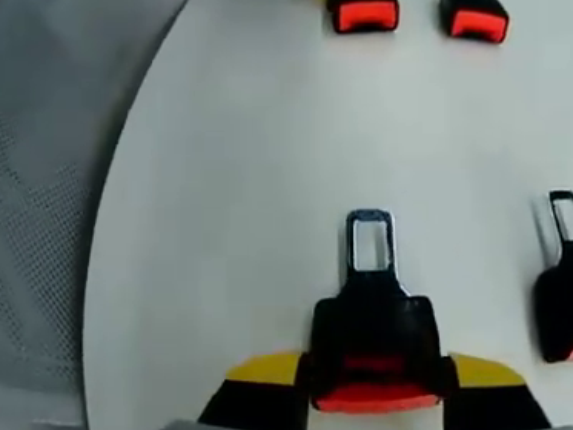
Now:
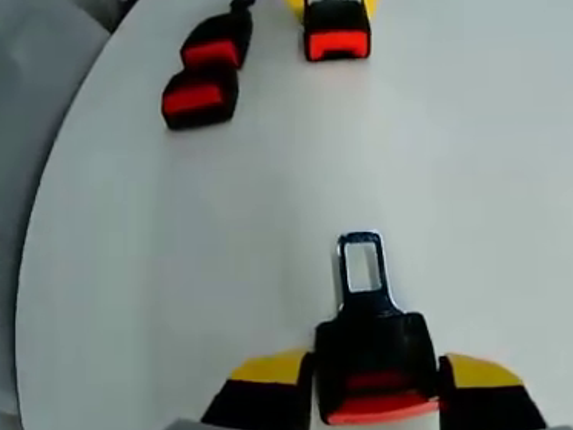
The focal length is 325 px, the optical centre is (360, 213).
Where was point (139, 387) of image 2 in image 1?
hidden
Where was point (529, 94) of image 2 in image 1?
out of view
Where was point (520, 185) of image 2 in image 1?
out of view
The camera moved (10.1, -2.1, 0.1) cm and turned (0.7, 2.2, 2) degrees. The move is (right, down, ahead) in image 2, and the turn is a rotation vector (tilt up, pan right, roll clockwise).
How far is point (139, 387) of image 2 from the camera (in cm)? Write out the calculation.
Match in image 1: hidden, so can't triangulate
Estimated depth: about 12.5 cm
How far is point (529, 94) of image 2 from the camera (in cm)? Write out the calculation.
Match in image 1: out of view, so can't triangulate
Estimated depth: about 22.1 cm
